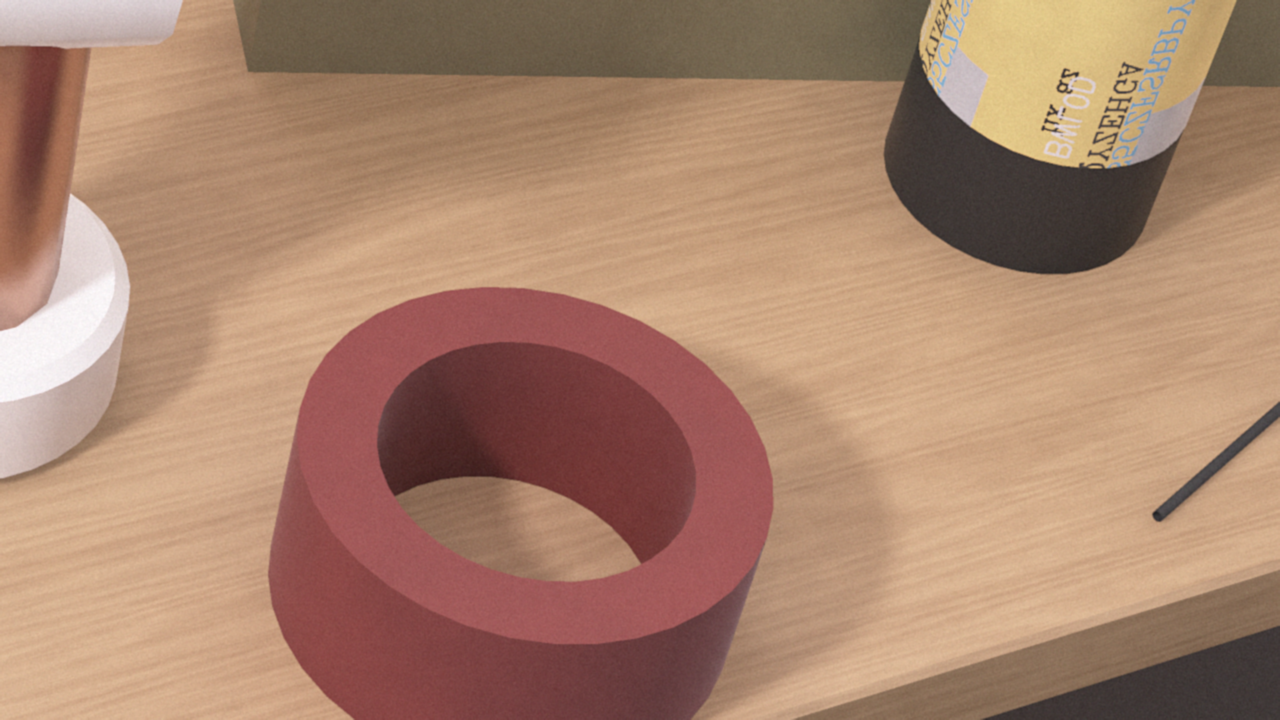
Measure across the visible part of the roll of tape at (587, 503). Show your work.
Physical size ≈ 11.5 cm
Opposite edges: (279, 503), (772, 503)
Apparent size = 772 - 279 = 493 px
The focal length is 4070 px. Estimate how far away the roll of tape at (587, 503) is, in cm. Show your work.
Distance from the camera = focal length · physical size / apparent size = 4070 · 11.5 / 493 = 94.9 cm
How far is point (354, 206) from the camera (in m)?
1.069
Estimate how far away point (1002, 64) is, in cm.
106.3
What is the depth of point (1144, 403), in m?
1.079
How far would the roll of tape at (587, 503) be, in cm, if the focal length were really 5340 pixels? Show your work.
Distance from the camera = focal length · physical size / apparent size = 5340 · 11.5 / 493 = 124.6 cm
